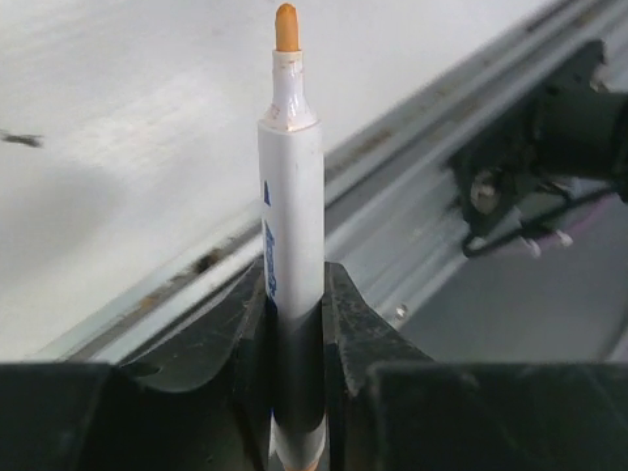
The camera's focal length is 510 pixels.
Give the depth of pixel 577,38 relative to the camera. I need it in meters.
About 0.396 meters.
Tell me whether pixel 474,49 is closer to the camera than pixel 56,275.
No.
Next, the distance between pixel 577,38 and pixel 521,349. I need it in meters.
About 0.266 meters.
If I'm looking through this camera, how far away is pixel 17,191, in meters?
About 0.175 meters.
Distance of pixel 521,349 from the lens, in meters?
About 0.454 meters.
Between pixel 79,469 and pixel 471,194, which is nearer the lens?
Pixel 79,469.
